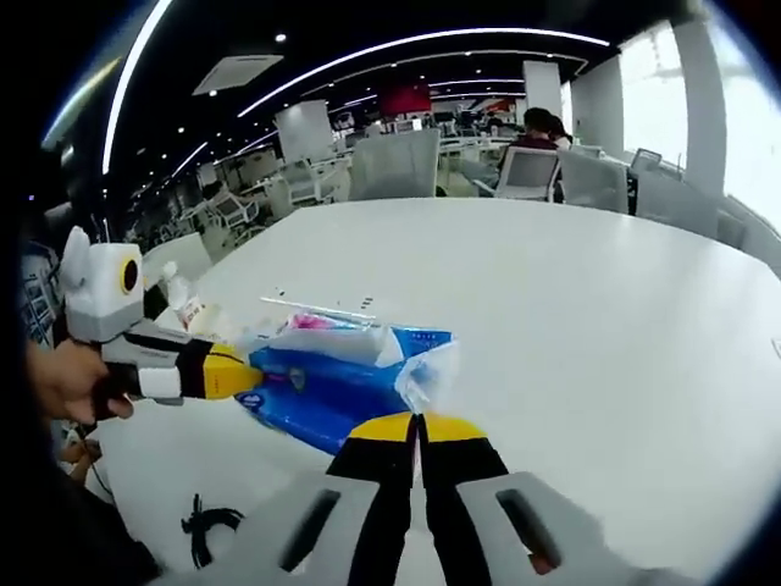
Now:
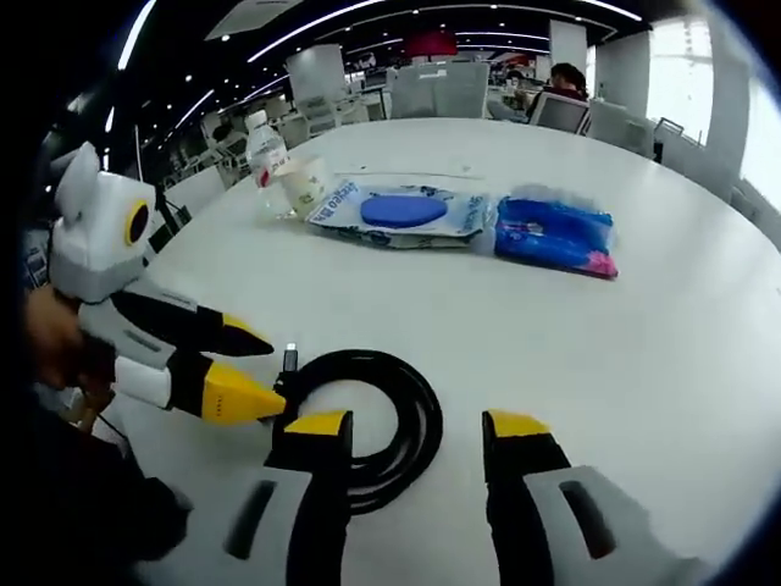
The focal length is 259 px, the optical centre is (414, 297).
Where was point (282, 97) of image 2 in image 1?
[273, 153]
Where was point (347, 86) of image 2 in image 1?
[333, 143]
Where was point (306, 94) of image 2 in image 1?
[295, 152]
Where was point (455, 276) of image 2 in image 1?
[305, 463]
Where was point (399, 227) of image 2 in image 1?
hidden
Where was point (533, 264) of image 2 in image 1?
hidden
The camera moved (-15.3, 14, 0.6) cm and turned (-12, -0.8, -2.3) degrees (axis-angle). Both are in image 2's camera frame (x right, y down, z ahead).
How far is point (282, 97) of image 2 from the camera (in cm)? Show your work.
Match in image 1: (273, 153)
Lens distortion: too large to triangulate
Depth by eye ≈ 347.3 cm
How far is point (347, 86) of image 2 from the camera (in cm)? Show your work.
Match in image 1: (333, 143)
Lens distortion: too large to triangulate
Depth by eye ≈ 311.0 cm
